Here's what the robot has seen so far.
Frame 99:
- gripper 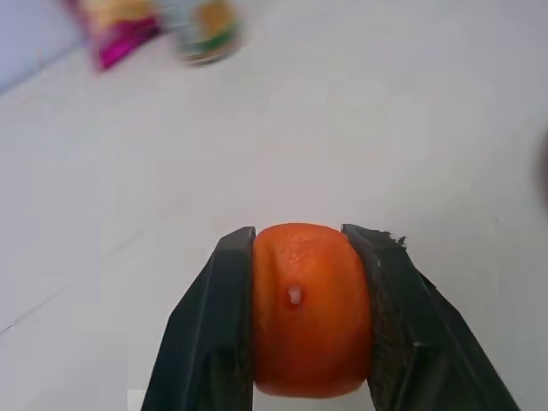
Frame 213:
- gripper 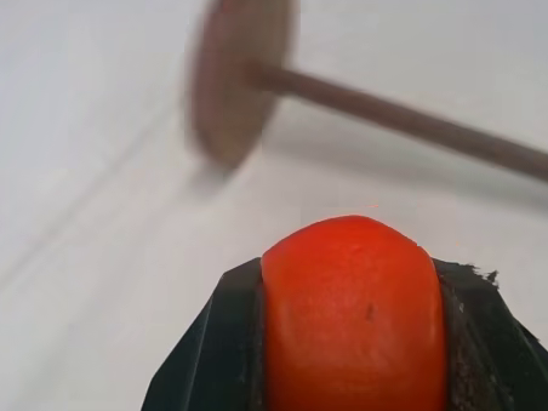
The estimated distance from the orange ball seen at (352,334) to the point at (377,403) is 1.1 centimeters.
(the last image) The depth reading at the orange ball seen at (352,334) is 7.2 centimeters.
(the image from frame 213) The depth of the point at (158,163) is 25.0 centimeters.
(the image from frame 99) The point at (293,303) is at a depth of 7.3 centimeters.
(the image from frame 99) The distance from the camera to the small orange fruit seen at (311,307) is 7.2 centimeters.
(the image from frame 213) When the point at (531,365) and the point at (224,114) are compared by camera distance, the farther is the point at (224,114).
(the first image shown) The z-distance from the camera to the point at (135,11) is 37.9 centimeters.
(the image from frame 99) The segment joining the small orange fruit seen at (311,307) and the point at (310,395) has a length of 1.9 centimeters.
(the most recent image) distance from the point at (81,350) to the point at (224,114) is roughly 10.9 centimeters
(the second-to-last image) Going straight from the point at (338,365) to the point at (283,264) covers 2.4 centimeters.
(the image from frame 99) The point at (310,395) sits 7.3 centimeters from the camera.
